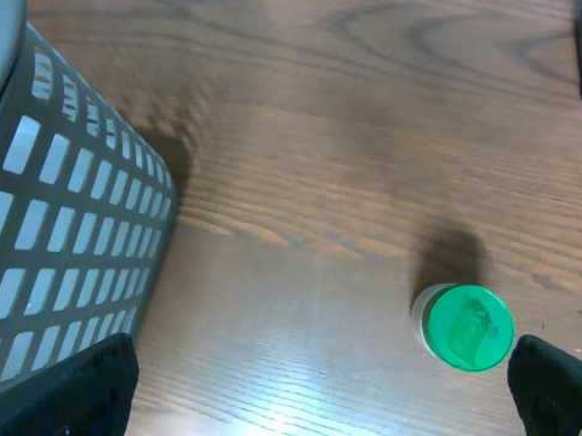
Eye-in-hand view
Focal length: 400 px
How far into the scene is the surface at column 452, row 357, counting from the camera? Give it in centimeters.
29.0 cm
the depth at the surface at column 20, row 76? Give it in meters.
0.163 m
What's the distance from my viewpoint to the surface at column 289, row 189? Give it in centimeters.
41.3 cm
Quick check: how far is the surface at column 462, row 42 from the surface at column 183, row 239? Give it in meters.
0.365 m
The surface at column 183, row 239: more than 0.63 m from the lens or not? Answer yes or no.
no
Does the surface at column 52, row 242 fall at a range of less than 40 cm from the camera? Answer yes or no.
yes
